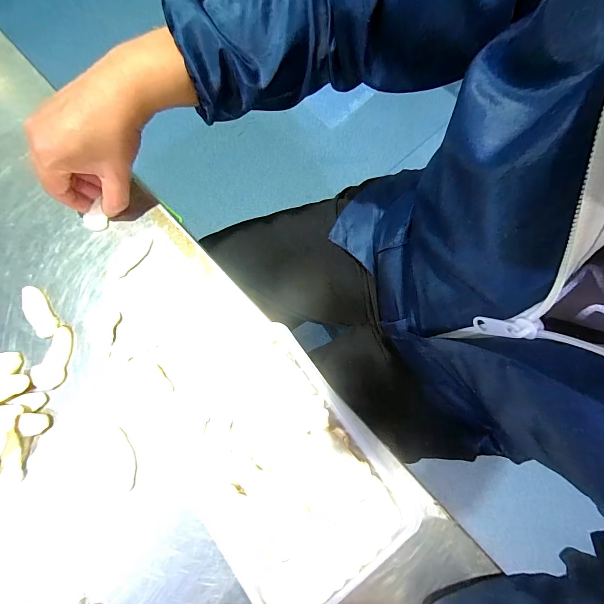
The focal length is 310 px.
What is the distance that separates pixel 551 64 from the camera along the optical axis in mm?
135

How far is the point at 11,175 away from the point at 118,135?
189 mm

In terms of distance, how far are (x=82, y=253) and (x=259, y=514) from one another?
30.9 centimetres

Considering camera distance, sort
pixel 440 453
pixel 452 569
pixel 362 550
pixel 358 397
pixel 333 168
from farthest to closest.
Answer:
pixel 333 168
pixel 358 397
pixel 440 453
pixel 452 569
pixel 362 550

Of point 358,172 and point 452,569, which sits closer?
point 452,569

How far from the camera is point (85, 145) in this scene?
26.3cm

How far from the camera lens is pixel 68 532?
0.897ft

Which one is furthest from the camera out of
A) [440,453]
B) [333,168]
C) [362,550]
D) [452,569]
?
[333,168]

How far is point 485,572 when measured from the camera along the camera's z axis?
0.878 feet

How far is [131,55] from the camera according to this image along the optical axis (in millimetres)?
248

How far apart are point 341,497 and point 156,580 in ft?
0.574

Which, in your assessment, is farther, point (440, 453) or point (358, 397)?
point (358, 397)

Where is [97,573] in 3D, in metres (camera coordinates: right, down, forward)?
(-0.175, 0.233, 0.265)

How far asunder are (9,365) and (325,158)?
46.15 inches

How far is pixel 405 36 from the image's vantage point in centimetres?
22.2

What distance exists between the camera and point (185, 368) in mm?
301

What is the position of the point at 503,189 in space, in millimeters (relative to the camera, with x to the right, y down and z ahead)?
(87, -49, 133)

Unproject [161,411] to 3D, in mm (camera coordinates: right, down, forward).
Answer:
(-131, 103, 289)

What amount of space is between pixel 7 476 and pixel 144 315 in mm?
180

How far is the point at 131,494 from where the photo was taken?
27.6 centimetres

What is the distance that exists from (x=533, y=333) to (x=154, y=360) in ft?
0.985

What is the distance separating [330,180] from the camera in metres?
1.220

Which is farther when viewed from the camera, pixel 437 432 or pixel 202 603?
pixel 437 432
